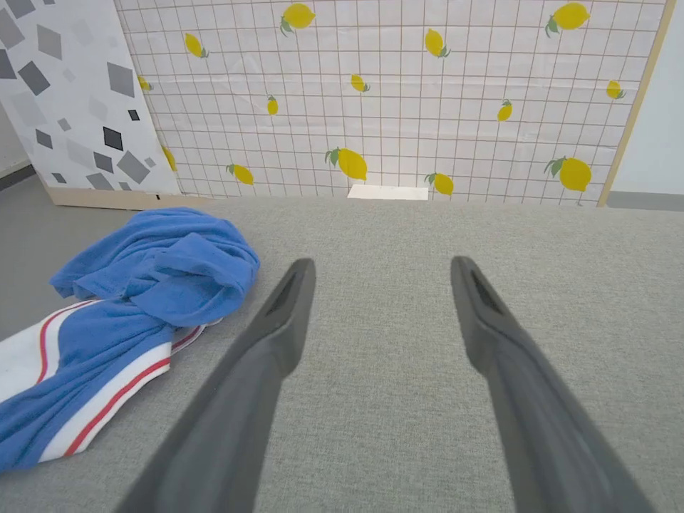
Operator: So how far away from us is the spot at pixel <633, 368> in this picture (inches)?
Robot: 8.8
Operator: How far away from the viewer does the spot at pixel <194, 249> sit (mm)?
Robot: 270
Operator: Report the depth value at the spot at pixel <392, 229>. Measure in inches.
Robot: 15.4
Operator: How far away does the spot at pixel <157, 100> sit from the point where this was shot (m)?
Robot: 0.978
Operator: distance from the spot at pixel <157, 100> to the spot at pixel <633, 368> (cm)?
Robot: 116.0
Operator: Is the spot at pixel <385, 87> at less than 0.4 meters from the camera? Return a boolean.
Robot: False
